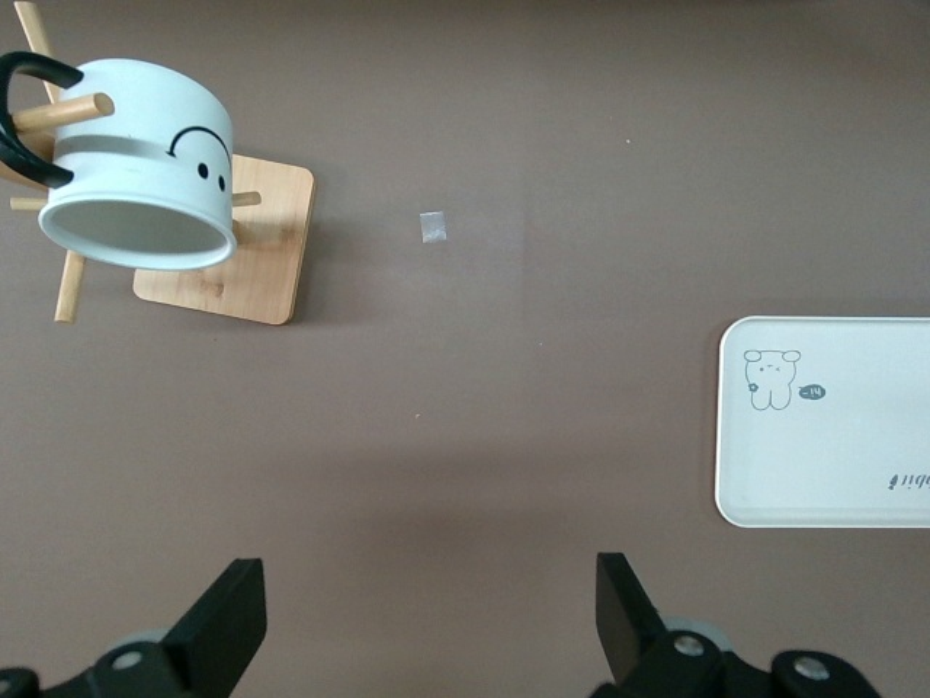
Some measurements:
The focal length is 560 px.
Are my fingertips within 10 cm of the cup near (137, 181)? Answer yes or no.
no
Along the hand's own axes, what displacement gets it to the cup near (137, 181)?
left 15.7 cm, up 13.9 cm, forward 12.9 cm
